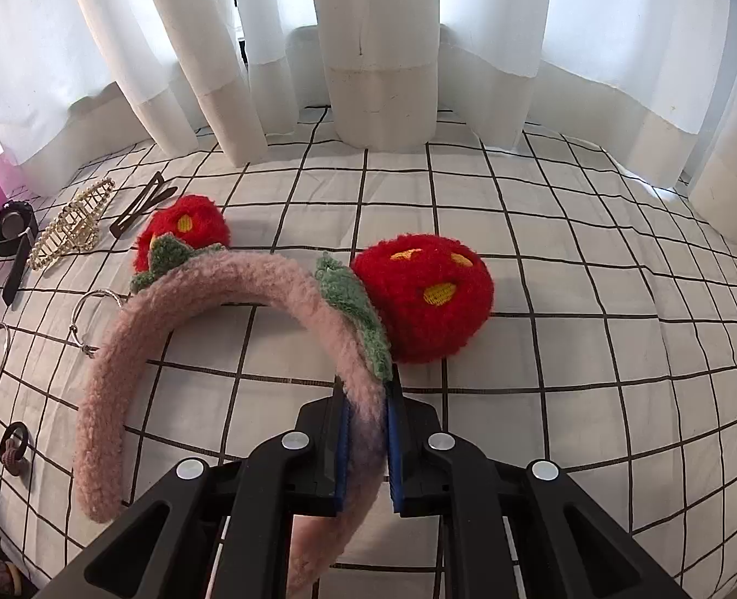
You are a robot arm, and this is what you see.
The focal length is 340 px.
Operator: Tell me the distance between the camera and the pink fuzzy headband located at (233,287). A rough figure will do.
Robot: The depth is 14 cm.
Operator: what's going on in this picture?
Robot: a black gripper is closed around a fuzzy pink headband with two red strawberry-like puffs, with white curtains behind it.
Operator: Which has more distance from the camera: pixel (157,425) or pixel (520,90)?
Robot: Pixel (520,90) is the more distant one.
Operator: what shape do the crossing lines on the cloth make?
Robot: they make a grid of squares.
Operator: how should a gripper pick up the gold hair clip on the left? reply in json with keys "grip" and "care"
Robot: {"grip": "pinch it gently across its narrow width", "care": "don't squeeze hard, since the teeth could bend or the clip could spring open"}
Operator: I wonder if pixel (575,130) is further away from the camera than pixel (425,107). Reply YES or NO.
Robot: YES.
